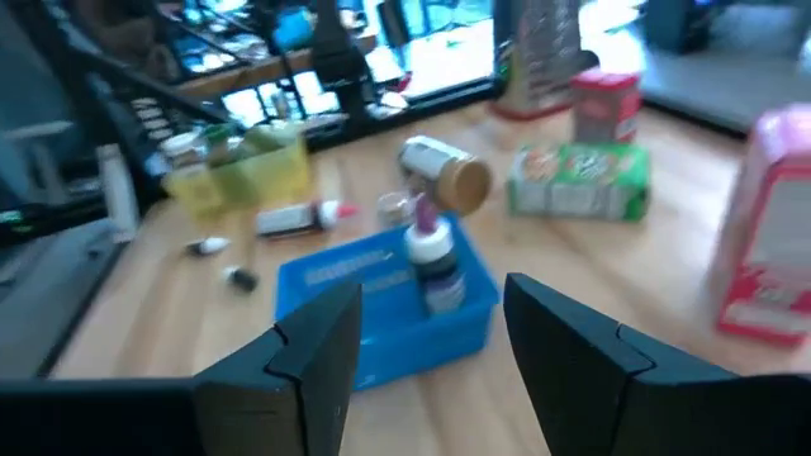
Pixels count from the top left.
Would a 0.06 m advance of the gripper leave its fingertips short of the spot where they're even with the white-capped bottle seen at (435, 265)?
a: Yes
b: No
a: Yes
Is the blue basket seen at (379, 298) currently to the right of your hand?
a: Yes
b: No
b: No
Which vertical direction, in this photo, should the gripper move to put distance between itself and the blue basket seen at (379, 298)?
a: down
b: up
b: up
